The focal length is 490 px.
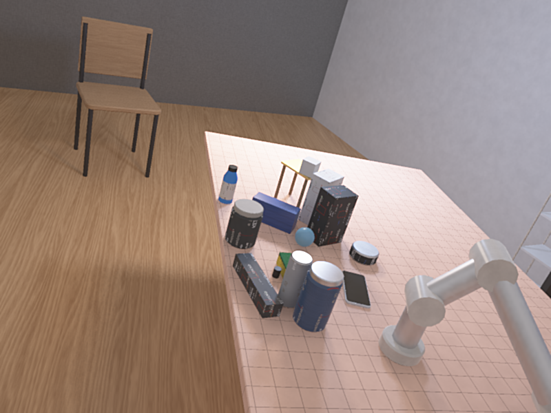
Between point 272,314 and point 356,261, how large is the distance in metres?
0.408

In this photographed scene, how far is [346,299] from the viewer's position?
1242mm

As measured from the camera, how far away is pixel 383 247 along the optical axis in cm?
155.7

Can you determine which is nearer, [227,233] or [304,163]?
[227,233]

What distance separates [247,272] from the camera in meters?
1.178

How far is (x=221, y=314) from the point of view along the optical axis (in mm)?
2194

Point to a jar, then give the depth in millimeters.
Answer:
(318, 296), 1058 millimeters

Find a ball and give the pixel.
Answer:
[304, 237]

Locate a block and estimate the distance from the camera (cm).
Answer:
(309, 166), 154.1 cm

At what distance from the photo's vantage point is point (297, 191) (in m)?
1.766

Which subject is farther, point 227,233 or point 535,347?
point 227,233

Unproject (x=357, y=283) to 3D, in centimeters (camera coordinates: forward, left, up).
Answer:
(132.1, -22.3, -20.8)

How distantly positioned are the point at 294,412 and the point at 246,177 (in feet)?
3.238

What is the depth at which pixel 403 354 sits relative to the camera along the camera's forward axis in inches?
42.28

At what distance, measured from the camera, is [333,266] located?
3.609 feet

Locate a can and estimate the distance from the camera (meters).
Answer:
(294,278), 1.120 meters

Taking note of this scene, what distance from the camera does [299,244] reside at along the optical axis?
1.410m

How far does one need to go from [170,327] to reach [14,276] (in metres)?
0.701

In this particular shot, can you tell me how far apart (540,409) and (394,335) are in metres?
0.309

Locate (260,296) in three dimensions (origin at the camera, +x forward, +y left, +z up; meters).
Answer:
(1.113, 0.034, -0.205)

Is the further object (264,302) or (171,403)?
(171,403)
